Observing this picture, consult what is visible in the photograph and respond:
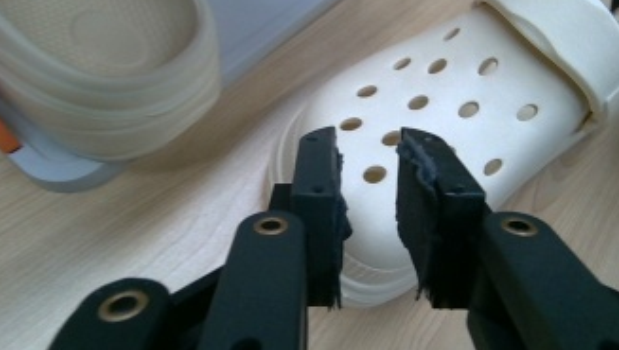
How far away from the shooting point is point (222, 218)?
201 mm

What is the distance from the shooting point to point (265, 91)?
9.44 inches

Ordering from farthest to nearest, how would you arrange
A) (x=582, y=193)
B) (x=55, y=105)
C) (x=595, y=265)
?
(x=582, y=193)
(x=595, y=265)
(x=55, y=105)

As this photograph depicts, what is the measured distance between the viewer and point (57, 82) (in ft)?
0.499

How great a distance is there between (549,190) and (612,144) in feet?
0.242

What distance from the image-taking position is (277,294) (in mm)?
60

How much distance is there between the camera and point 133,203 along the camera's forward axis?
0.197 meters

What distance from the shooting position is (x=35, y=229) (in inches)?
7.25

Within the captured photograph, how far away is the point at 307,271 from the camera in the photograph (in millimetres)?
81

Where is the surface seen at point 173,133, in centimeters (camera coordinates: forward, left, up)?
(18.4, 6.0, 1.9)

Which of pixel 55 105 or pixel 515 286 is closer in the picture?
pixel 515 286

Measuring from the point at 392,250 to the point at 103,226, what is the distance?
0.129 metres

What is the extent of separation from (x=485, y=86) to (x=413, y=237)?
118 mm

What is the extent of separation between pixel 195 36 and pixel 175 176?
0.236ft

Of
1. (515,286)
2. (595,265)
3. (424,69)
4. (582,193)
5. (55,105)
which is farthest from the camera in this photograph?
(582,193)

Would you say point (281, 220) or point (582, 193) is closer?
point (281, 220)

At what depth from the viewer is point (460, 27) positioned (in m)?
0.193

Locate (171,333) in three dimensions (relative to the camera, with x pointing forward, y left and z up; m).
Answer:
(0.063, 0.020, -0.024)

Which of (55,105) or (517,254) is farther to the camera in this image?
(55,105)

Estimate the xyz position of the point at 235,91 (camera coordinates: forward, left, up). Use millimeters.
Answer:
(236, 42, 48)

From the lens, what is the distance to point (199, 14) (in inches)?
6.81

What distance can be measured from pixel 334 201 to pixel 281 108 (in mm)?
165

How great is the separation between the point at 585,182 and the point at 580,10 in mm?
125
